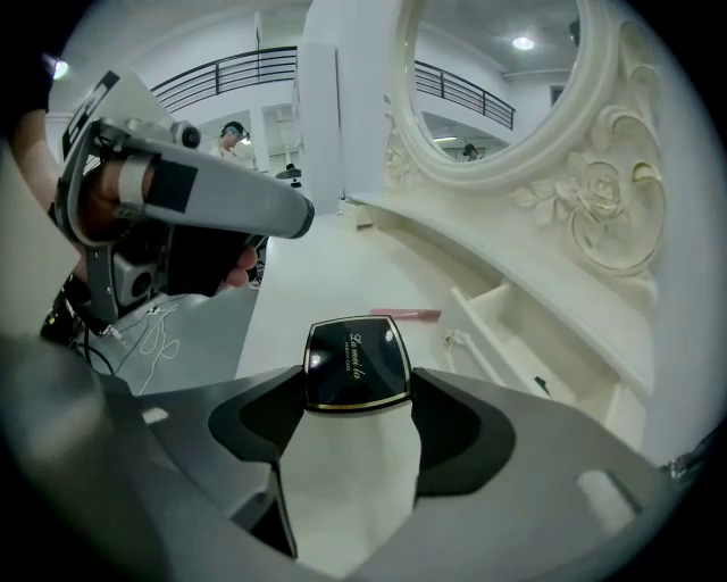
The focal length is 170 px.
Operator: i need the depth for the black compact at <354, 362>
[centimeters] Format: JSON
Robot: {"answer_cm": 8.4}
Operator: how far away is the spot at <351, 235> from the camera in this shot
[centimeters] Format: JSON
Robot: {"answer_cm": 45.0}
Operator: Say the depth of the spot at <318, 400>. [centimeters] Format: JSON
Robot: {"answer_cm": 7.5}
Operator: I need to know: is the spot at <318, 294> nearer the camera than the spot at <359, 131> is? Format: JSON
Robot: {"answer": true}
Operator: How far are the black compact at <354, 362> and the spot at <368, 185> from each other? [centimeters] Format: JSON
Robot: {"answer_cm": 85.6}
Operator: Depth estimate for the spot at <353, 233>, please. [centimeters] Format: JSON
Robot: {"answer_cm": 46.6}
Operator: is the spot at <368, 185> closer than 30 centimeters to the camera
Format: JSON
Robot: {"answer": false}
